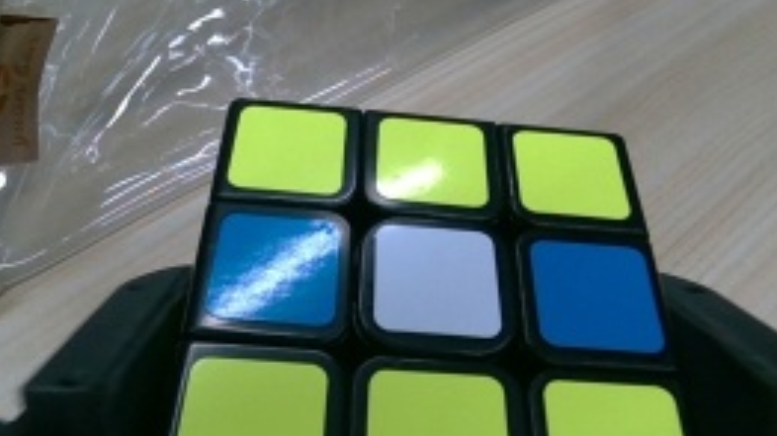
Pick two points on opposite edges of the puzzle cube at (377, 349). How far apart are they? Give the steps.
Real size ≈ 5.0 cm
Edge pixels: (184, 354), (667, 342)
Apparent size = √((667 - 184)² + (354 - 342)²) = 483 px
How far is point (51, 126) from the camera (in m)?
0.16
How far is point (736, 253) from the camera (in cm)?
15.6
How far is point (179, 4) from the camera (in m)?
0.19
